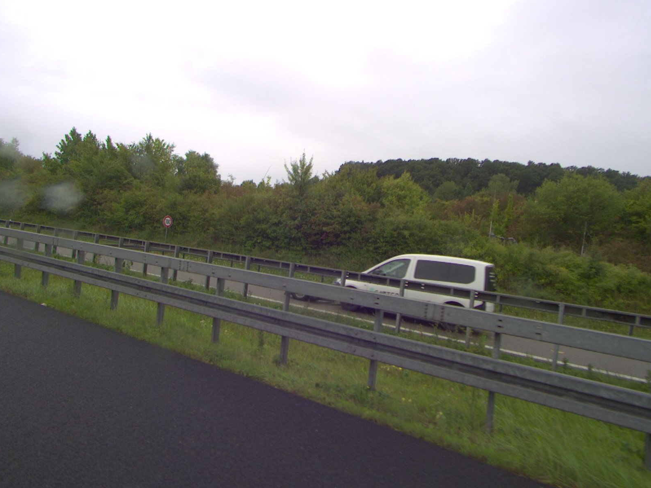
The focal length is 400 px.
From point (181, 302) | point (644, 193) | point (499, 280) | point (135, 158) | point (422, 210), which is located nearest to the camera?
point (181, 302)

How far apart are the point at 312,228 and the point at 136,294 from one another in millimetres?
18872

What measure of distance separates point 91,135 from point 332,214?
40964mm

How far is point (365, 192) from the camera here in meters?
29.8

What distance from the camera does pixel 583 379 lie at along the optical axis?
6.40m

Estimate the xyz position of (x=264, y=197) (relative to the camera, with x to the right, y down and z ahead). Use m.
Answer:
(-4.31, -3.14, 28.15)

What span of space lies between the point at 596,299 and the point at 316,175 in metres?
16.4

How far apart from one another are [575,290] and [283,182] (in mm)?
17725

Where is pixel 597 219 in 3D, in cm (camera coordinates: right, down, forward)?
(2958, -257, 4569)

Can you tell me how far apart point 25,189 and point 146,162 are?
59.8ft

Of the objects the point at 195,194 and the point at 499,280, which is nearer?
the point at 499,280

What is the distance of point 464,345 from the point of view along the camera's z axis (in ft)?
25.8

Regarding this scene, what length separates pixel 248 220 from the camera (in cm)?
2749

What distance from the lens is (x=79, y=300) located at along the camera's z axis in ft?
24.5

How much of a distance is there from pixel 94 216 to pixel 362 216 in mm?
28979

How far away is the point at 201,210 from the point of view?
3138 cm

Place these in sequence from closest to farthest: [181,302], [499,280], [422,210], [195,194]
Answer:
[181,302]
[499,280]
[422,210]
[195,194]

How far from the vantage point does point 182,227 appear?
1248 inches

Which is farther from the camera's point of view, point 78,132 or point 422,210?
point 78,132

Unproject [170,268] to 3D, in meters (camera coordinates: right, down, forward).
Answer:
(-2.58, 0.39, 6.53)

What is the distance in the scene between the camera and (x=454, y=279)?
9940mm

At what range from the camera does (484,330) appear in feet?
13.9

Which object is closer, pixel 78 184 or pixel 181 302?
pixel 181 302
